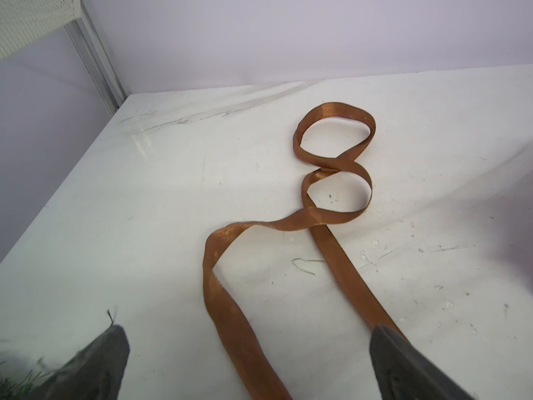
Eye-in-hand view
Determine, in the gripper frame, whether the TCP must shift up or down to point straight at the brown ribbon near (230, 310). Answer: down
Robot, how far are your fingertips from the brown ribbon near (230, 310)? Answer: 0.076 meters
